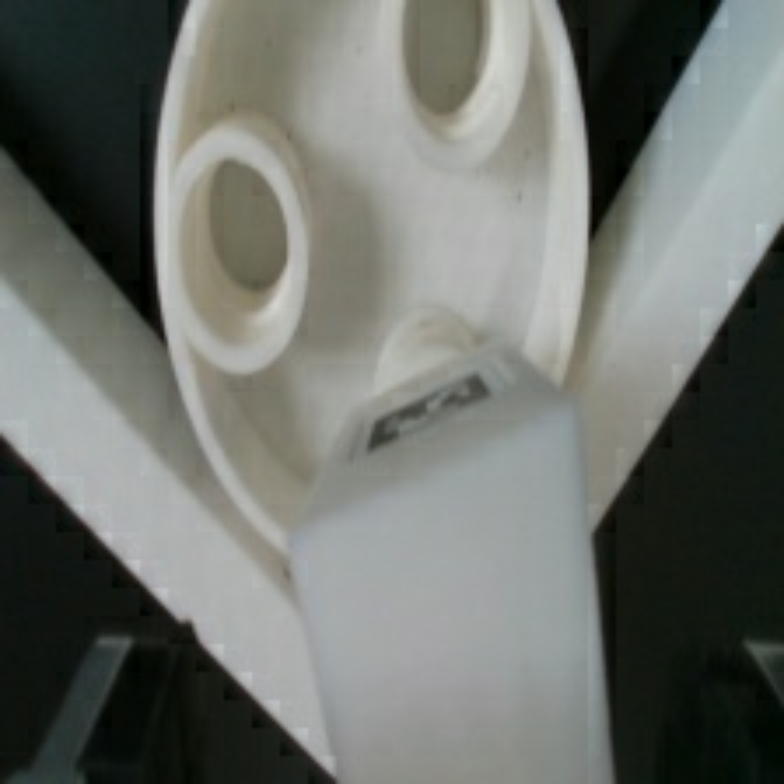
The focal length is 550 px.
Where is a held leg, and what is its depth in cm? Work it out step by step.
Position in the image: (456, 596)
Endpoints: (296, 582), (593, 559)
Size in pixels = sqrt((593 - 296)^2 + (582 - 559)^2) = 298 px
True size ≈ 3.8 cm
Depth = focal length * true size / size in pixels = 550 * 3.8 / 298 = 7.0 cm
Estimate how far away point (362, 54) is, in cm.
14.7
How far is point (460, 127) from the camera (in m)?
0.14
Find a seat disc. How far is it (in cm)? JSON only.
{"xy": [323, 246], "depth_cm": 15.8}
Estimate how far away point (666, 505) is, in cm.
19.1
